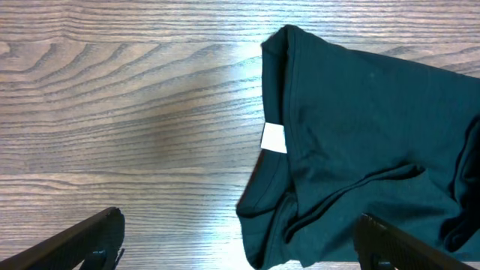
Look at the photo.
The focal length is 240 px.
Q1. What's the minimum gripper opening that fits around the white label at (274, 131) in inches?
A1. 0.8 inches

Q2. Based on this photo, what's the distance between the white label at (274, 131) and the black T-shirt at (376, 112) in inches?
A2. 4.0 inches

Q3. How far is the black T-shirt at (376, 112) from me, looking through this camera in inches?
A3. 9.3 inches

